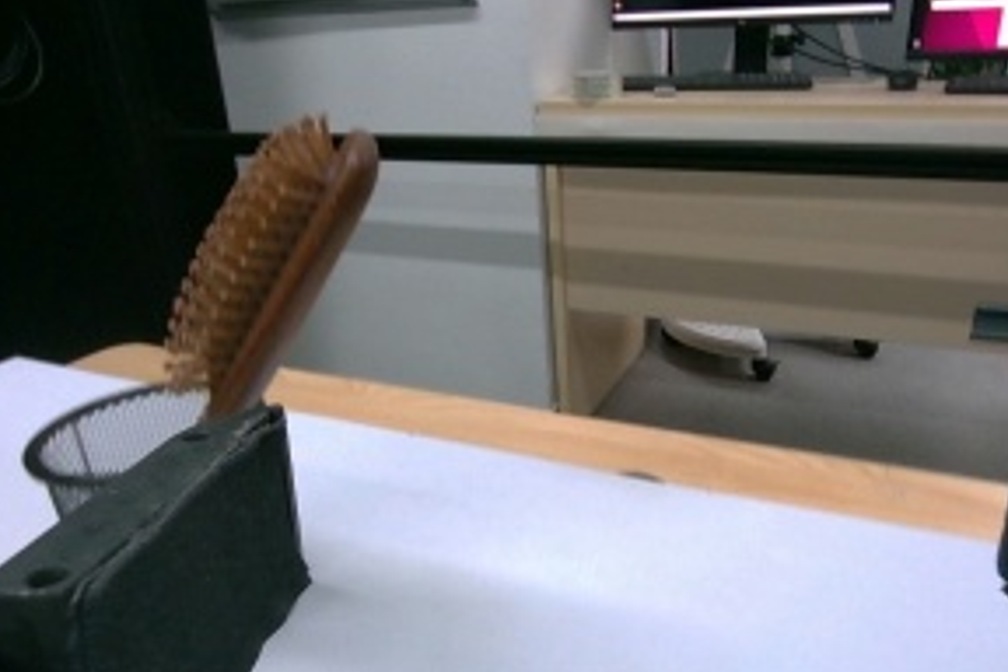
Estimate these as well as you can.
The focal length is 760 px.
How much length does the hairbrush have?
about 11 cm
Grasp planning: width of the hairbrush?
about 5 cm
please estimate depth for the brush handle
about 27 cm
